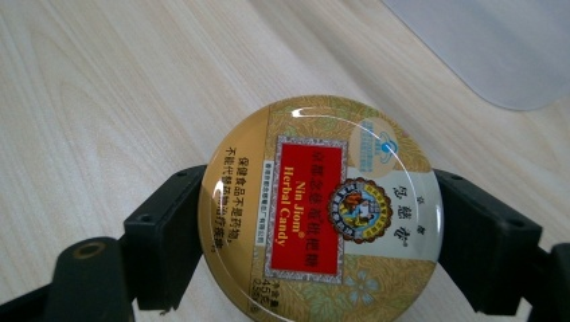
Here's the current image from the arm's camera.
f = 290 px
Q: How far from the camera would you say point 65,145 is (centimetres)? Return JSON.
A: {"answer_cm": 14.3}
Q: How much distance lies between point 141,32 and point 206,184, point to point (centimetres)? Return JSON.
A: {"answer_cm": 13.3}
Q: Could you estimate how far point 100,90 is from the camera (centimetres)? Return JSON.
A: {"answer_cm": 15.2}
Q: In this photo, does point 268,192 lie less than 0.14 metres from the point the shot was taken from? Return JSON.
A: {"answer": true}
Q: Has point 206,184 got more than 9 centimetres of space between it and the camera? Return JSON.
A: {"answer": false}
